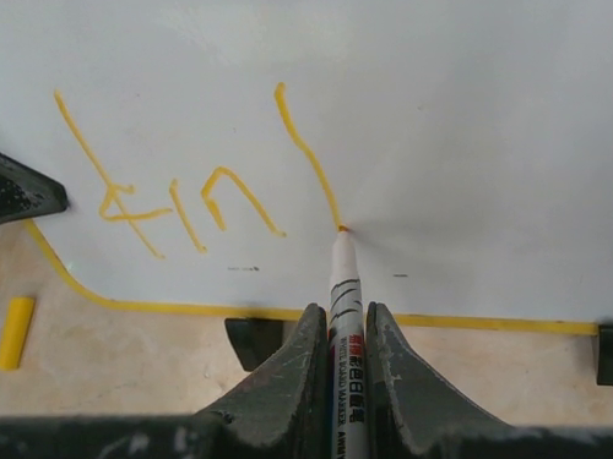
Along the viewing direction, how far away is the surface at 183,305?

10.3 in.

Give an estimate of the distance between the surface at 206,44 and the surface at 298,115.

~1.4 in

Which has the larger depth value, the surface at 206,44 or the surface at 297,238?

That would be the surface at 297,238.

